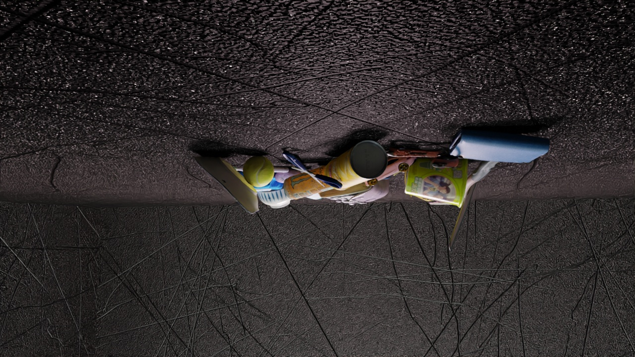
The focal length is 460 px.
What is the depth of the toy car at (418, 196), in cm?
112.1
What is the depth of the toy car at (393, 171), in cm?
91.2
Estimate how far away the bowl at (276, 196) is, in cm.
133.1
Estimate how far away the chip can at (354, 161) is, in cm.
88.7
